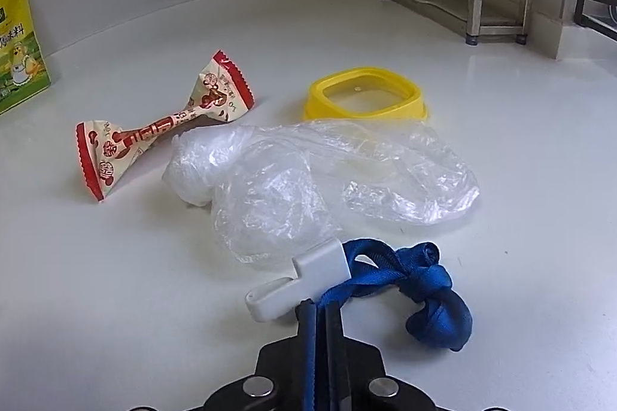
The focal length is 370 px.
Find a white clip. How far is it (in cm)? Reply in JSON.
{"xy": [300, 280], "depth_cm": 12.0}
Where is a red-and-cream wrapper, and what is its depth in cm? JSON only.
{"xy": [159, 130], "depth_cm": 19.2}
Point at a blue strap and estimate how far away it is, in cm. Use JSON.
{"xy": [425, 295], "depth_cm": 12.0}
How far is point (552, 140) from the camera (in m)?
0.195
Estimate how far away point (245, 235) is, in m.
0.134
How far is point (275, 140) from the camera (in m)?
0.155
